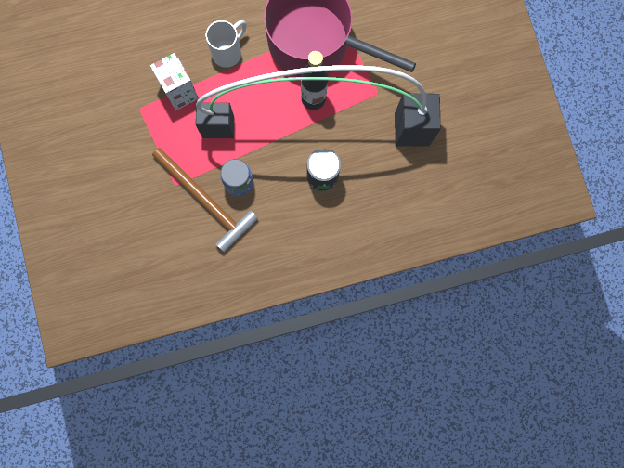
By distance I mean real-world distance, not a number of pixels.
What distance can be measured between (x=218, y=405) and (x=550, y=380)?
3.505 feet

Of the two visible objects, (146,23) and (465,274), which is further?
(146,23)

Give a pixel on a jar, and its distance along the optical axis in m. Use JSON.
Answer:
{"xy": [237, 177], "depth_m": 1.415}

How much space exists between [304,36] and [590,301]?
129.0 cm

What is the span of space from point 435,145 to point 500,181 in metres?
0.176

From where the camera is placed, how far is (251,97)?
5.055ft

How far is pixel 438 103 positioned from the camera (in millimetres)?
1404

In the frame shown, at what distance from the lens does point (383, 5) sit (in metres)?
1.584

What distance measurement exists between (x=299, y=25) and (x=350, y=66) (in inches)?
17.44

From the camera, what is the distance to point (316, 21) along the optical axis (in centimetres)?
156.8

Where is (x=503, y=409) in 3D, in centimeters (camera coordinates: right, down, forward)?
(61.6, 56.5, 203.8)

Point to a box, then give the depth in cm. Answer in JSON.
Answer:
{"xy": [175, 81], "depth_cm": 142.3}

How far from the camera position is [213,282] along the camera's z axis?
147.5 centimetres

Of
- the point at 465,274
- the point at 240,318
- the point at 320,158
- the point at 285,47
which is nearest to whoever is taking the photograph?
the point at 465,274

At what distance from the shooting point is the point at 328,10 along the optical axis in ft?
5.162

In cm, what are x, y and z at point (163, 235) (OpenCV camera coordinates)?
(-34.1, 0.3, 148.9)

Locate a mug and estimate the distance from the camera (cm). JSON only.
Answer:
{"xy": [224, 39], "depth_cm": 155.4}

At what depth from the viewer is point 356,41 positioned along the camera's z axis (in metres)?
1.441

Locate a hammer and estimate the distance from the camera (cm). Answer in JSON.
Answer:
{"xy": [208, 202], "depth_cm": 147.5}

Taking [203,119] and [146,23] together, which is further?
[146,23]

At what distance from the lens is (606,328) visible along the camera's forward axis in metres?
2.082
